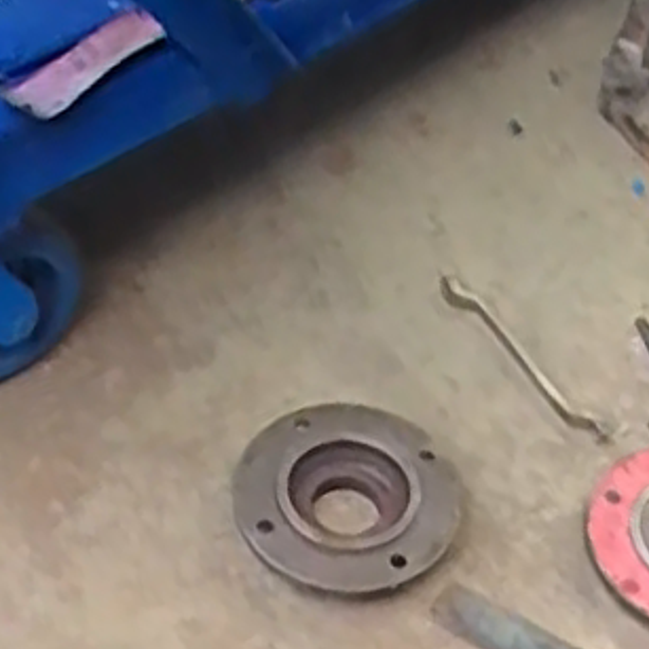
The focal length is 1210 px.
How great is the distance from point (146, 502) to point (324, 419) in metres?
0.140

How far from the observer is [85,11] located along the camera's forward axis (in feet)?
2.851

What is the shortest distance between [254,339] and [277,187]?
195 mm

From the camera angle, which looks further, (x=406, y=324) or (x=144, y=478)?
(x=406, y=324)

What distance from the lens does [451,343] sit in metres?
0.989

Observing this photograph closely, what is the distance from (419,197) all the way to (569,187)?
0.148 meters

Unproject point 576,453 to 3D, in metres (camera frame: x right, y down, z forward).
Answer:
(0.190, 0.098, 0.902)

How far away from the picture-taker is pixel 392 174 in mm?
1145

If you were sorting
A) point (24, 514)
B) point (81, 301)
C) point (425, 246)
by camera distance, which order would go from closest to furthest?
point (24, 514) < point (81, 301) < point (425, 246)

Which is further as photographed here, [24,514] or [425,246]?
[425,246]

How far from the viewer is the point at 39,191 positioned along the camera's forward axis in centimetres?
81.2

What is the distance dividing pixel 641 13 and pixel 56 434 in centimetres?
72.3

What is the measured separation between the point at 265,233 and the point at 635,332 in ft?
1.089

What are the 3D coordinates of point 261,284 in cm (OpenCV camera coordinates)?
(-5.4, -3.3, 103.6)

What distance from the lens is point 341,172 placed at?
114.0cm

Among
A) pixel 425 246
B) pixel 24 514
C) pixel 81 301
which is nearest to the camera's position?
pixel 24 514

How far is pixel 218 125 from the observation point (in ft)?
3.537

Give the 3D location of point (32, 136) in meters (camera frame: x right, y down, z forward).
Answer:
(-0.187, -0.120, 0.797)

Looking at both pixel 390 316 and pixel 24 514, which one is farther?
pixel 390 316

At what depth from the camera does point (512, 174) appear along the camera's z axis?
1168mm

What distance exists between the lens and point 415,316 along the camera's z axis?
39.84 inches

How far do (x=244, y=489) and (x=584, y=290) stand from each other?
0.384m

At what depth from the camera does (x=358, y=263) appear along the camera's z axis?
1063 millimetres
